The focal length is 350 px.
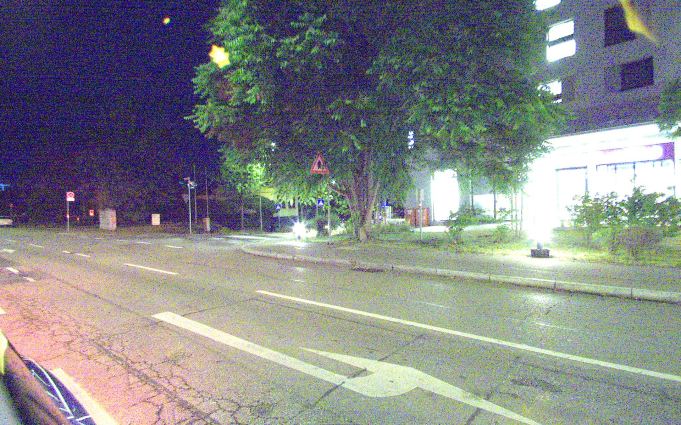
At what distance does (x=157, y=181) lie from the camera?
2943 centimetres

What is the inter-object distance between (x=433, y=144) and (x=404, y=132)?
2.70 m

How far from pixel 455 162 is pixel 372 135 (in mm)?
4634

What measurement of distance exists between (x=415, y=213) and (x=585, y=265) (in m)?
17.4

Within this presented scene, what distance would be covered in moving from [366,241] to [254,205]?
2297 cm

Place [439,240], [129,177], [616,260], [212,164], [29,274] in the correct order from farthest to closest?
[212,164], [129,177], [439,240], [29,274], [616,260]

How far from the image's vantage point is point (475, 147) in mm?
11963

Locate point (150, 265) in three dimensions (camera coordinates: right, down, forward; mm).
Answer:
(-5191, 1465, 9922)

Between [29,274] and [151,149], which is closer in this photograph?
[29,274]

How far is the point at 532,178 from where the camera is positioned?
10.1 meters

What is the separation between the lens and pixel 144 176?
29.9 m

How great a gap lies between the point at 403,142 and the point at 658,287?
6.57 metres

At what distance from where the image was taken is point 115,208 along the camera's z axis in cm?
2919

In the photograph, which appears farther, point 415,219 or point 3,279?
point 415,219

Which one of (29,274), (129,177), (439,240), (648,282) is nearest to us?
(648,282)

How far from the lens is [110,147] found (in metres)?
32.8

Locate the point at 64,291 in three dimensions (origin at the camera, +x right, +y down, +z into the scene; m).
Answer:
(-5.16, 1.48, 6.74)

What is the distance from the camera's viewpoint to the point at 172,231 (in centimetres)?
3019

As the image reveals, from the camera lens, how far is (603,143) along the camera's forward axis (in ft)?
56.4

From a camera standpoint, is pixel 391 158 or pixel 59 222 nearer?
pixel 391 158

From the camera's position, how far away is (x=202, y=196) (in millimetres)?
46118

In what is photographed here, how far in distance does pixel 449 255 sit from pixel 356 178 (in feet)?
16.9

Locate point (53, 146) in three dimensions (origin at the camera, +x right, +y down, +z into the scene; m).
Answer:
(-29.12, -6.53, 36.53)
